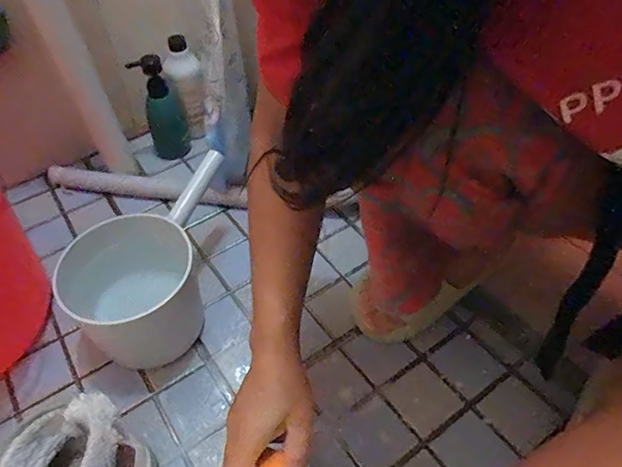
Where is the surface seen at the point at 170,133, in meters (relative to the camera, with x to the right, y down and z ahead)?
(-0.252, -0.177, 0.766)

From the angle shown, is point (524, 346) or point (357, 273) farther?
point (357, 273)

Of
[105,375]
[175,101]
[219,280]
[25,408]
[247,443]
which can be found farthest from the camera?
[175,101]

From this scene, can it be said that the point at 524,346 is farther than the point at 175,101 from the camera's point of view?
No

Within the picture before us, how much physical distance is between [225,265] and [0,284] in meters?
0.299

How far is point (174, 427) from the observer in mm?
488

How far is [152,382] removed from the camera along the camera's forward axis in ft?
1.688

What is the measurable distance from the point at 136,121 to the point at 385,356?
0.613m

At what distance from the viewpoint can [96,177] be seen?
743 millimetres

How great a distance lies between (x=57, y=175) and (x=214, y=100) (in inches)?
13.23

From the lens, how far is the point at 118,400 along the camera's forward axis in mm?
543

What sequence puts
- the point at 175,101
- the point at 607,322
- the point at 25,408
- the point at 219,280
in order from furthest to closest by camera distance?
the point at 175,101 > the point at 219,280 > the point at 25,408 > the point at 607,322

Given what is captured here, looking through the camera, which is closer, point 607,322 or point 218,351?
point 607,322

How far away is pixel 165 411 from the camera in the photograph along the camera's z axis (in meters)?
0.499

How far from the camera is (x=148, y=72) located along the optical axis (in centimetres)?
70.4

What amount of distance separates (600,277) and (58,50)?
782 mm

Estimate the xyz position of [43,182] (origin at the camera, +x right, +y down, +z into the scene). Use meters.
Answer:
(-0.462, -0.088, 0.721)

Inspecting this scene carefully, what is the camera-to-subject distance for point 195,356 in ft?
1.781

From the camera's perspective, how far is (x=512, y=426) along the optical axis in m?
0.505

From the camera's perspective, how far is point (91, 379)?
0.536m

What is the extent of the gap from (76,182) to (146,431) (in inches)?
18.00

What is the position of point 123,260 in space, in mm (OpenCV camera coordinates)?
(-246, 35, 552)

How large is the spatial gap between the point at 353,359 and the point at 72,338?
1.221 feet
